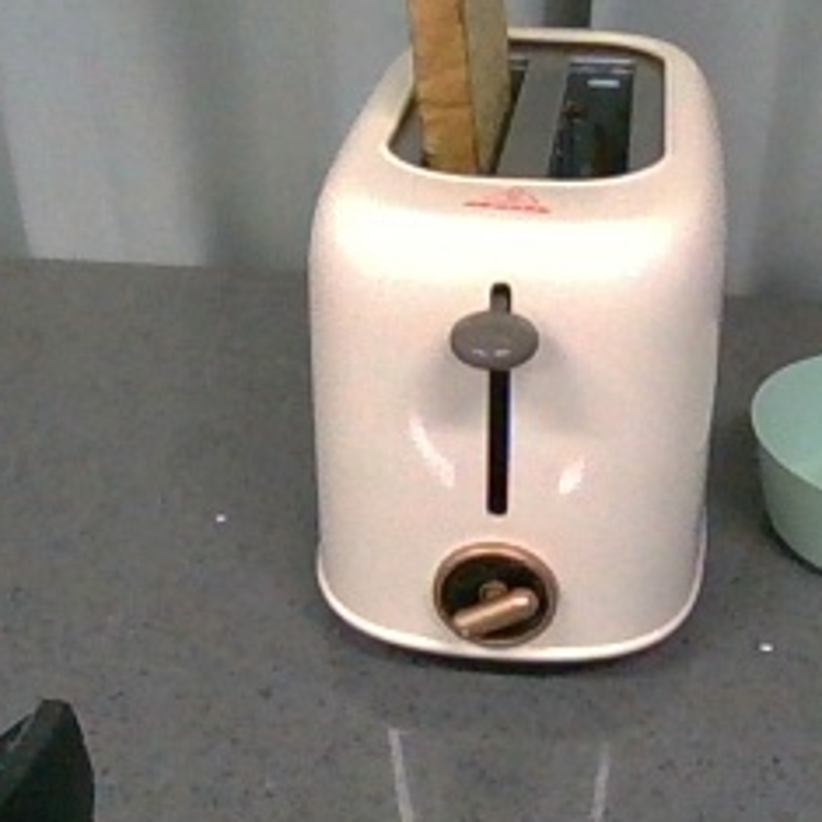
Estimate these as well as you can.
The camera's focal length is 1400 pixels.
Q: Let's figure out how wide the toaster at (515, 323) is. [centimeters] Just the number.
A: 11.9
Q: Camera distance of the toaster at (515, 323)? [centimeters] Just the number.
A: 37.5
